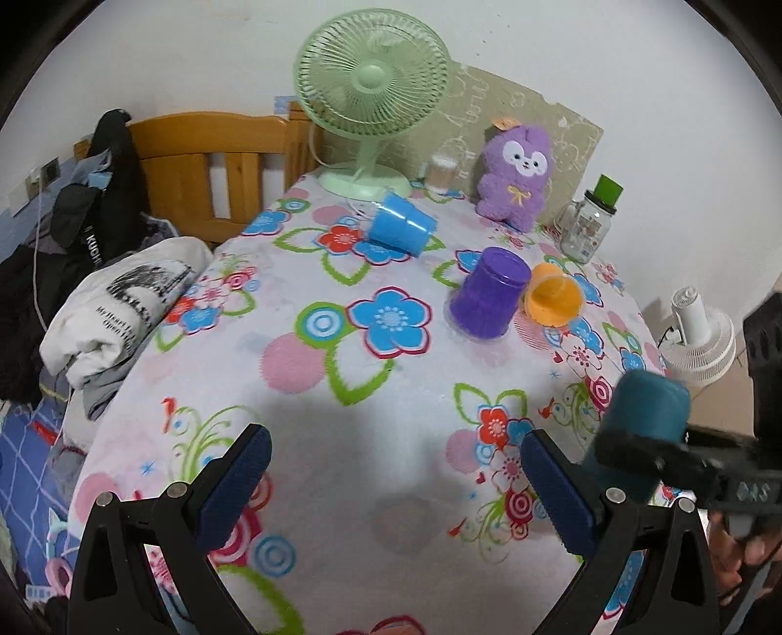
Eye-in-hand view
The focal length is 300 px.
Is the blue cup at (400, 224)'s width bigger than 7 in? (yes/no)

No

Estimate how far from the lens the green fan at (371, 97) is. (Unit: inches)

11.9 in

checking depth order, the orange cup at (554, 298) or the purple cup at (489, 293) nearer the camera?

The purple cup

